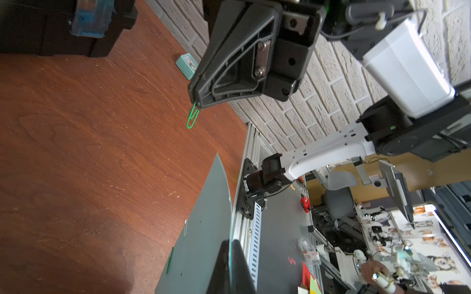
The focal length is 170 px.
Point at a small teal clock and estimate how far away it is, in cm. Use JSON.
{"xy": [187, 65], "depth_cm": 49.4}
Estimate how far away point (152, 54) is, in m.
0.44
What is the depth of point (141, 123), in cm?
34.3
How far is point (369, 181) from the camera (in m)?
0.73
